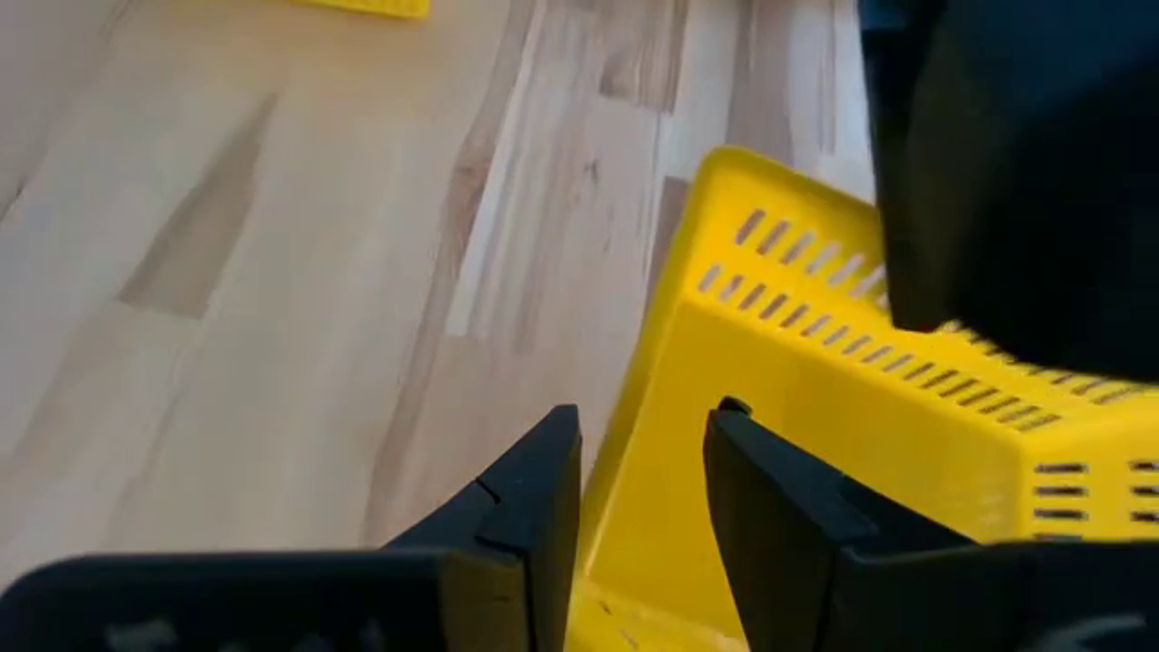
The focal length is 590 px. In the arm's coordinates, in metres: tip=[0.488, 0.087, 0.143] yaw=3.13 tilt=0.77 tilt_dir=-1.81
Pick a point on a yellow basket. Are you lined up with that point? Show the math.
Yellow basket: pixel (1007, 444)
Spot straight below the gripper: (538, 506)
Offset right in the picture ≈ 0.169 m
Offset up in the picture ≈ 0.020 m
Picture right, in the arm's axes = (cos(yaw), sin(yaw)) = (cos(3.13), sin(3.13)) = (-1.000, 0.012)
Picture up, in the arm's axes = (-sin(yaw), cos(yaw)) = (-0.012, -1.000)
Move = offset right * picture right + offset up * picture up = 0.169 * (-1.000, 0.012) + 0.020 * (-0.012, -1.000) = (-0.169, -0.018) m
Target = tip + move = (0.488, 0.087) + (-0.169, -0.018) = (0.319, 0.069) m
Length of the move = sqrt((-0.169)^2 + (-0.018)^2) = 0.170 m
Lined up (within 0.02 m)? 0.170 >= 0.02, so no
